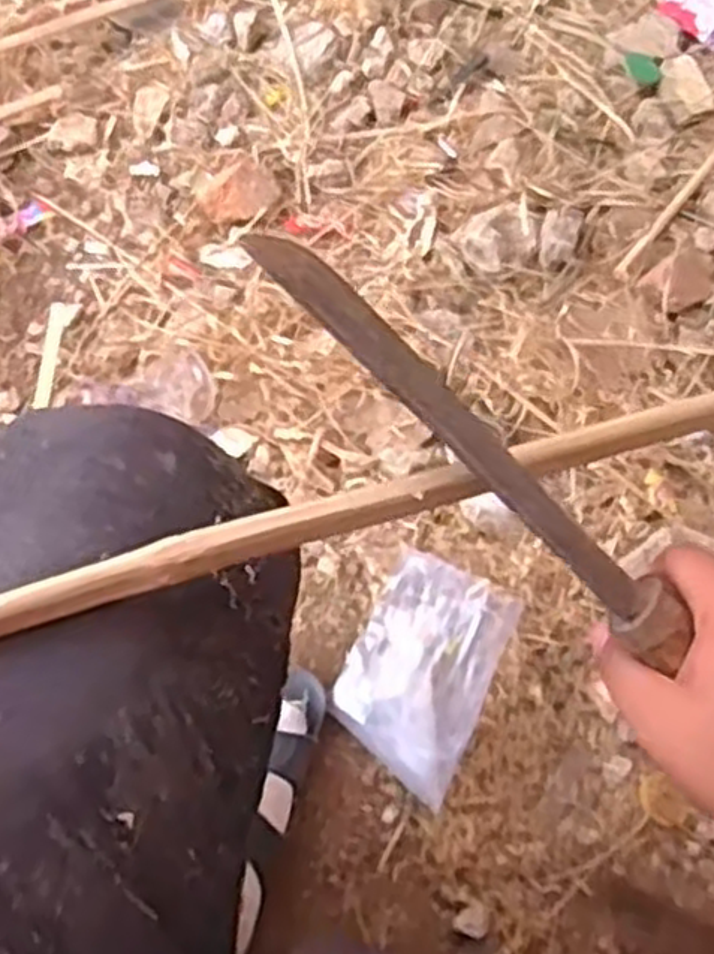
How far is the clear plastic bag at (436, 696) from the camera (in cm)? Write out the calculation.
Edges: (475, 575), (388, 772)
Physical size ~ 16.9 cm
Size in the image = sqrt((475 - 388)**2 + (772 - 575)**2) = 215 px
Focal length ~ 970 px
Depth = focal length * physical size / size in the image = 970 * 16.9 / 215 = 76.2 cm
